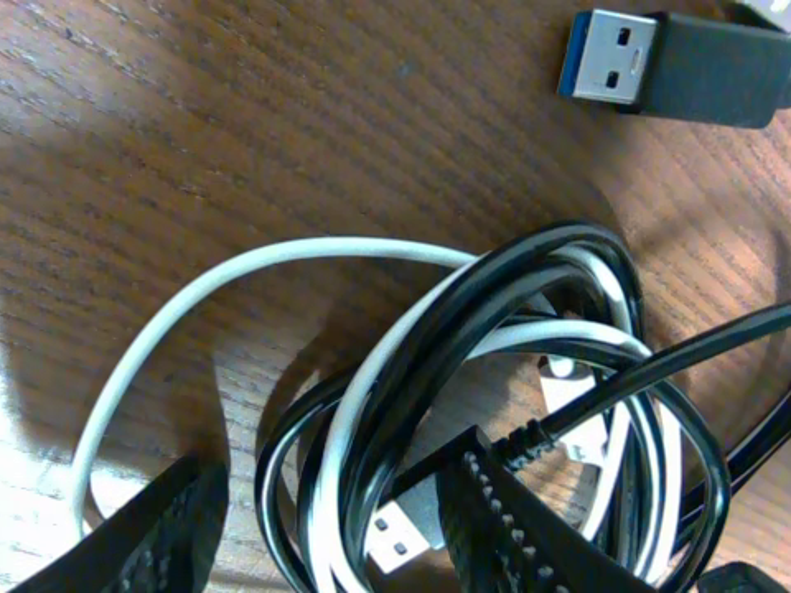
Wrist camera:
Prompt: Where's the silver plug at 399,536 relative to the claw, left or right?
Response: Right

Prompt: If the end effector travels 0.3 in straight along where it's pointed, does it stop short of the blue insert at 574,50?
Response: Yes

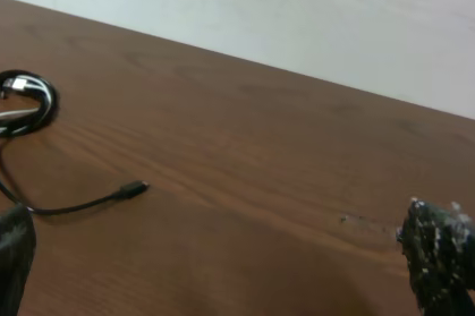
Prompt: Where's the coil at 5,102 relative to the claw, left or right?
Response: Left

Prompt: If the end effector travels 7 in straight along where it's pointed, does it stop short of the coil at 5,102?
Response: Yes

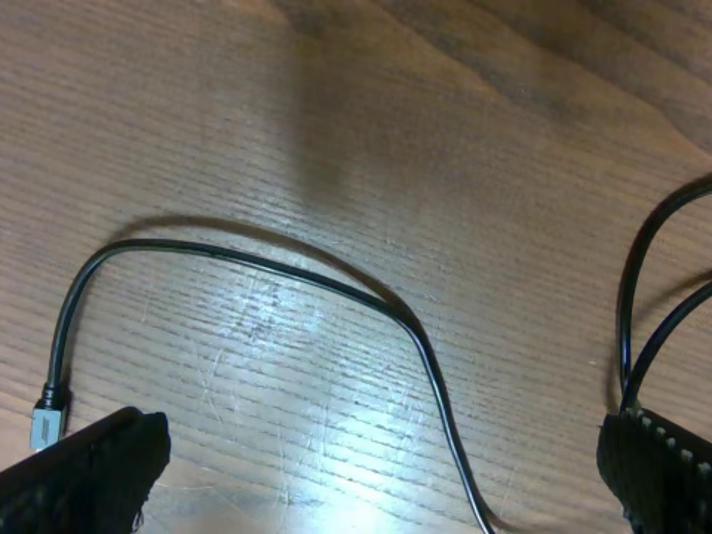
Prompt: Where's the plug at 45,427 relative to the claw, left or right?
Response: Left

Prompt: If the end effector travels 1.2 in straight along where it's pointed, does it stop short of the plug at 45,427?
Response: Yes

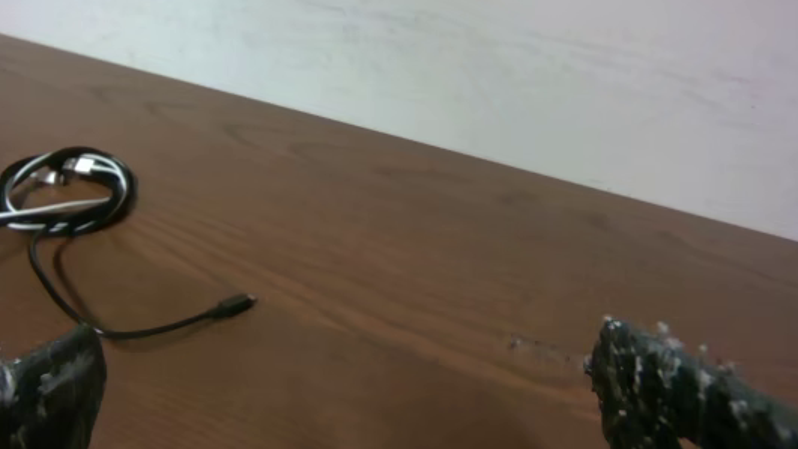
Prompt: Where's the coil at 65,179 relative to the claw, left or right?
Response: Left

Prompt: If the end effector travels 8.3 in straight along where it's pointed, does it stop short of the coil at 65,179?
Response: Yes

